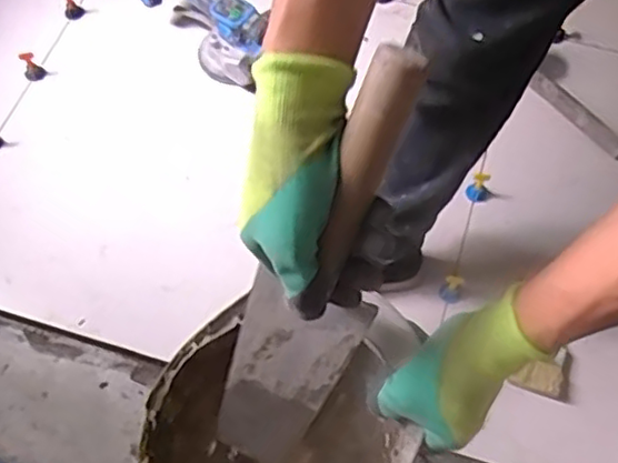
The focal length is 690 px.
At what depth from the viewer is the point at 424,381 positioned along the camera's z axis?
479 mm

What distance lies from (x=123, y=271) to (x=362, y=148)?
73.7cm

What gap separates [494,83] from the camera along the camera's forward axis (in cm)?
70.5

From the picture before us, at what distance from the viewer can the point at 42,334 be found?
1.024 meters

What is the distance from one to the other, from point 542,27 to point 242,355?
0.411m

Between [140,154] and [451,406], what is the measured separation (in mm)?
825

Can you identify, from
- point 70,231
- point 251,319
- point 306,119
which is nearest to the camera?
point 306,119

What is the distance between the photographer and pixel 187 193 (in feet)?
3.574

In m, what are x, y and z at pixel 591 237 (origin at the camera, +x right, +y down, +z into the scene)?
(0.167, 0.004, 0.410)

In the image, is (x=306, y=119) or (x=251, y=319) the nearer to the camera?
(x=306, y=119)

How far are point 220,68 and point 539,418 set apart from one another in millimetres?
736

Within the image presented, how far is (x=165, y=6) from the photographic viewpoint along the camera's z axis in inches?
49.18

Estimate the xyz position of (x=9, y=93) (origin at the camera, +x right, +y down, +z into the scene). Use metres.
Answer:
(-0.499, -0.227, 1.181)

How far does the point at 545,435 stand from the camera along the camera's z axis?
0.920m

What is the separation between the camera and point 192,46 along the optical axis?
48.49 inches

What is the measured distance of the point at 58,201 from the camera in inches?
43.74

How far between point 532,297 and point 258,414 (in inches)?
9.81

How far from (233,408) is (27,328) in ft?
1.924

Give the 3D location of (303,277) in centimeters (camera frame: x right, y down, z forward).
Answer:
(-0.3, 2.8, 41.4)

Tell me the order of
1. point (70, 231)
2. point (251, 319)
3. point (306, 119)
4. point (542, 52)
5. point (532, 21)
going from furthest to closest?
point (70, 231)
point (542, 52)
point (532, 21)
point (251, 319)
point (306, 119)

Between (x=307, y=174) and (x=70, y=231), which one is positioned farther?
(x=70, y=231)

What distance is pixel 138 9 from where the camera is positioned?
49.69 inches
